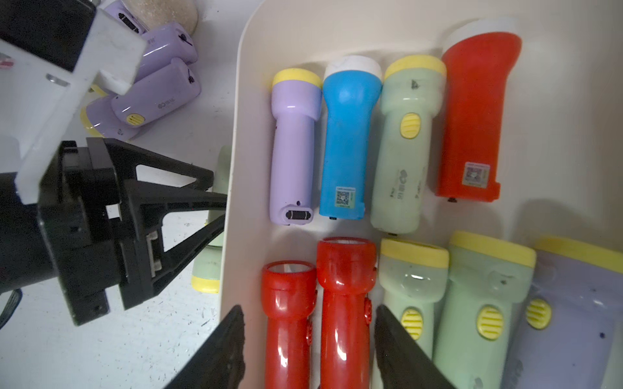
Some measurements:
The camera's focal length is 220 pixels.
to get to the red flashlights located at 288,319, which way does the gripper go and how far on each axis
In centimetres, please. left by 1.6 centimeters / down by 6.1 centimeters / forward by 4.1 centimeters
